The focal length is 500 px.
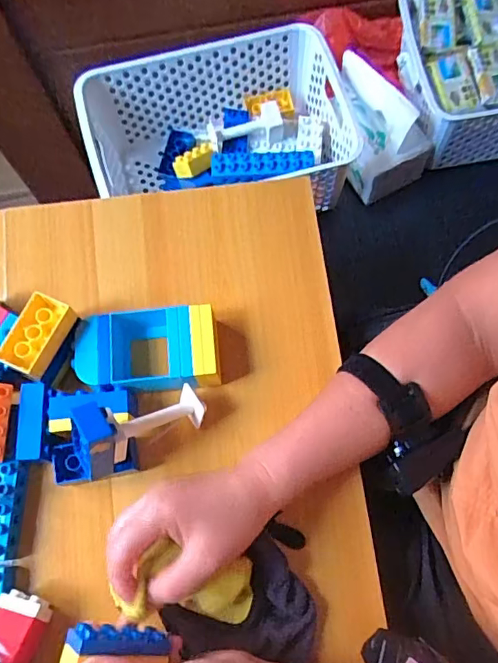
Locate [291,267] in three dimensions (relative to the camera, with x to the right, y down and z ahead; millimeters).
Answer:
(43, -58, 506)

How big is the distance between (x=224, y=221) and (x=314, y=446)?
0.257 metres

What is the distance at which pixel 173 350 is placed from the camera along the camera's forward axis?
1.476 feet

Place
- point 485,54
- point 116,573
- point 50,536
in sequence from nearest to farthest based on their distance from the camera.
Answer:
point 116,573 < point 50,536 < point 485,54

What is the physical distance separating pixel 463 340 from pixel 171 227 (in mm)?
293

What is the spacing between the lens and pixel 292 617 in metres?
0.360

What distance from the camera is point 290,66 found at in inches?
29.31

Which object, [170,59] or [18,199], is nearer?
[170,59]

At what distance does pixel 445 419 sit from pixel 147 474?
0.256 meters

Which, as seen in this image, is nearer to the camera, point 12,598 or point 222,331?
point 12,598

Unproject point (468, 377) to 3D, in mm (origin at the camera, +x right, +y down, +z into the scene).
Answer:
(176, 38, 388)

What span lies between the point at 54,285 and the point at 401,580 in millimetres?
423

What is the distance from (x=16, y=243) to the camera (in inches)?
20.61

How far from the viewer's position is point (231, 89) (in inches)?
29.89

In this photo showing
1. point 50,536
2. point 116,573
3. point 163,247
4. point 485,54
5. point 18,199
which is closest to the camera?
point 116,573

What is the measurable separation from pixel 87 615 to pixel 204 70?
659mm

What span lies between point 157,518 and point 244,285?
243 mm

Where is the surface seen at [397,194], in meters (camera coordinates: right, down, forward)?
(0.214, -0.190, 0.748)

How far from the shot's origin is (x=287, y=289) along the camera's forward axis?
1.621 ft

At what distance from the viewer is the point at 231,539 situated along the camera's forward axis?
0.333 meters

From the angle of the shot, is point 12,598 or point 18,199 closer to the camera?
point 12,598

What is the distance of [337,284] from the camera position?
2.422 ft

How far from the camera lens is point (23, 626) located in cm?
35.3
